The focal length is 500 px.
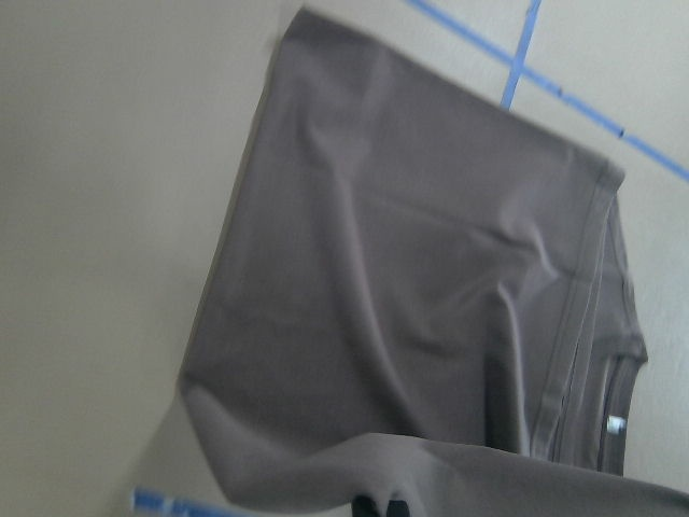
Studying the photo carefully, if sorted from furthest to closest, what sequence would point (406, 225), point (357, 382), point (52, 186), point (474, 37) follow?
point (474, 37), point (406, 225), point (357, 382), point (52, 186)

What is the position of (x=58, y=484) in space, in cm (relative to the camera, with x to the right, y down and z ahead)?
(-16.4, 12.8, 28.6)

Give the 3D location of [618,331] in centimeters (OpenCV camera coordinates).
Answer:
(24.0, 6.1, 44.0)

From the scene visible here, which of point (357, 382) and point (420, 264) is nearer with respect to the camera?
point (357, 382)

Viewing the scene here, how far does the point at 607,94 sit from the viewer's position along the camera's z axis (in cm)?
46.1

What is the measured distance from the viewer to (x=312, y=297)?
1.136ft

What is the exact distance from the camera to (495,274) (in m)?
0.401

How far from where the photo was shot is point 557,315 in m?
0.418

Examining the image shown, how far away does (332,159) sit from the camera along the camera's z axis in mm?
360

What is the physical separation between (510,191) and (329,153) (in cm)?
15.8

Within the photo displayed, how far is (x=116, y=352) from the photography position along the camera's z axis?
0.302 meters

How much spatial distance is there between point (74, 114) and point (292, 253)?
0.159 m

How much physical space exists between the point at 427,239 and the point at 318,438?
16.5 centimetres

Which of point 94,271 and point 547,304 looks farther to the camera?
point 547,304

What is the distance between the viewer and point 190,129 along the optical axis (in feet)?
1.077

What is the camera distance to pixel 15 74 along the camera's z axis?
29.7 centimetres

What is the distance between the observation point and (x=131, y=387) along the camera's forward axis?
0.996 feet

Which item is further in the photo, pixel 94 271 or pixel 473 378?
pixel 473 378

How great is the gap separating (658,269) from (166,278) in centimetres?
43.0

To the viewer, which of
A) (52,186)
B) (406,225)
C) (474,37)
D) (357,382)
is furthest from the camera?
(474,37)

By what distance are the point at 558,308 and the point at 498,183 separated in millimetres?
116

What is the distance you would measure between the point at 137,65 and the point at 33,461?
246 millimetres

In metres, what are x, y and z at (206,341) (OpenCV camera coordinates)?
(-0.088, 0.051, 0.319)
